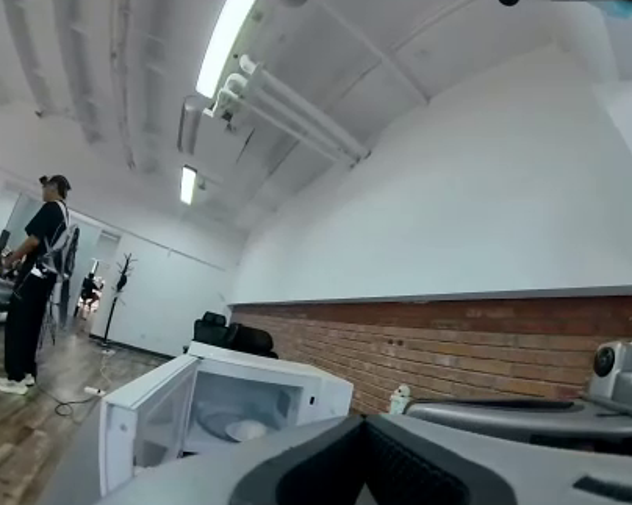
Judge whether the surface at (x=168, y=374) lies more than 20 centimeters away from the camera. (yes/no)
Yes
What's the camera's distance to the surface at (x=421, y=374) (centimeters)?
96.6 centimeters
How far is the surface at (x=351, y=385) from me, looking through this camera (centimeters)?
61.5 centimeters
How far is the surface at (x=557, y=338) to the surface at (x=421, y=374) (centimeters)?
63.5 centimeters
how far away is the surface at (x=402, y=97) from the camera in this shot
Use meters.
1.846 meters
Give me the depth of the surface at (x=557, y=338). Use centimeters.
54.8 centimeters
